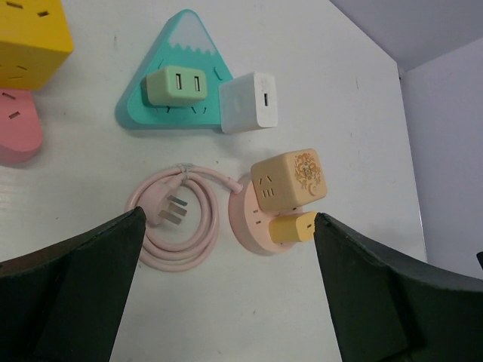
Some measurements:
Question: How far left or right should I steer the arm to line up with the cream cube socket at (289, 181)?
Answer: Right: 2 inches.

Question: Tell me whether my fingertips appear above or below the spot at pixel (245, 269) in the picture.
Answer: Above.

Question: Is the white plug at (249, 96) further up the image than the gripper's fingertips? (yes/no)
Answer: Yes.

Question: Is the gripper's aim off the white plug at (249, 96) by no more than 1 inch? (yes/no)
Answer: No.

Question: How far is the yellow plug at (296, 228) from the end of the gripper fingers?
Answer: Approx. 7 inches.

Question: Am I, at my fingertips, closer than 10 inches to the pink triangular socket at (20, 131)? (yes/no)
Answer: Yes.

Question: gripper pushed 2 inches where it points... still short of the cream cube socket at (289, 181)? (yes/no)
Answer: Yes.

